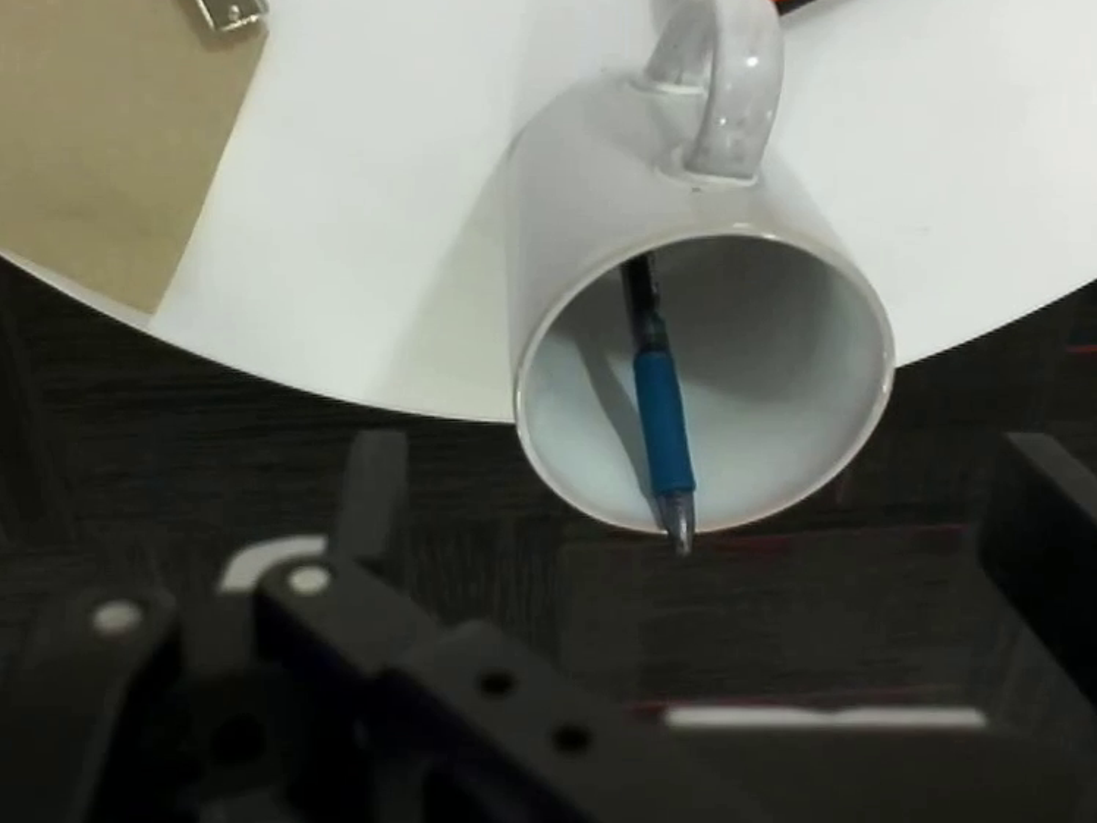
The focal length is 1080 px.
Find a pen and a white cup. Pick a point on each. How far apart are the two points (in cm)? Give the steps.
Pen: pixel (653, 370), depth ≈ 26.7 cm
White cup: pixel (634, 176), depth ≈ 25.2 cm
Offset across the image ≈ 4.6 cm
Depth offset = 26.7 − 25.2 = 1.5 cm
Straight-line distance = √(offset across the image² + depth offset²) = √(4.6² + 1.5²) = 4.8 cm
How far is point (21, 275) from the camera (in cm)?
116.6
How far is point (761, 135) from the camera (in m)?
0.232
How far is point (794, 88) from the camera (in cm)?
35.1
